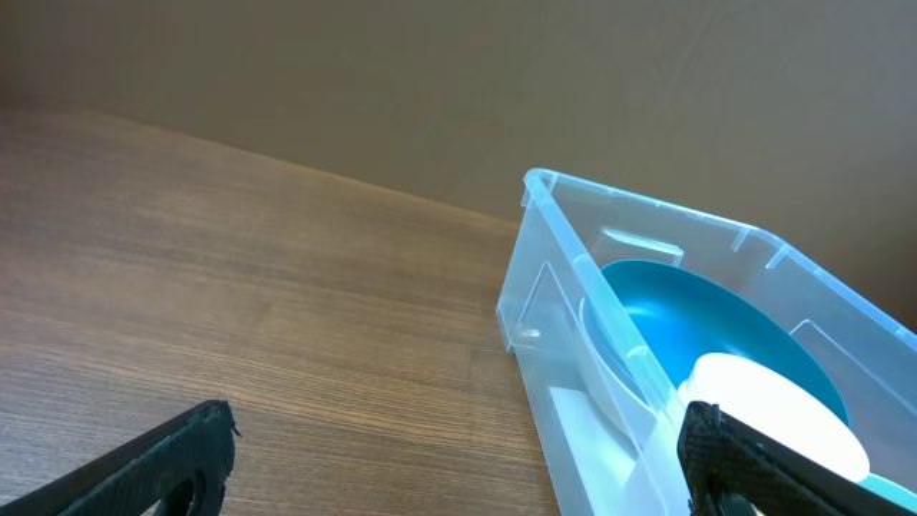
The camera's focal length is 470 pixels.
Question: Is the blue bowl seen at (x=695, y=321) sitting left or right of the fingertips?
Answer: right

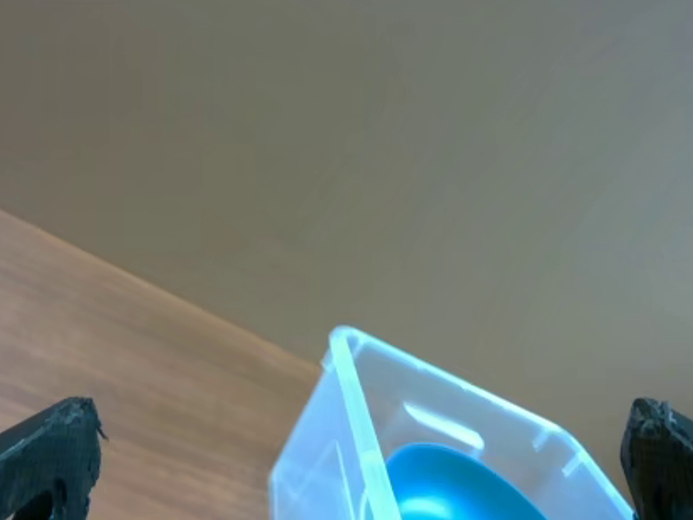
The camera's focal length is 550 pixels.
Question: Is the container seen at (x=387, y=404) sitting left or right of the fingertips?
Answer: right

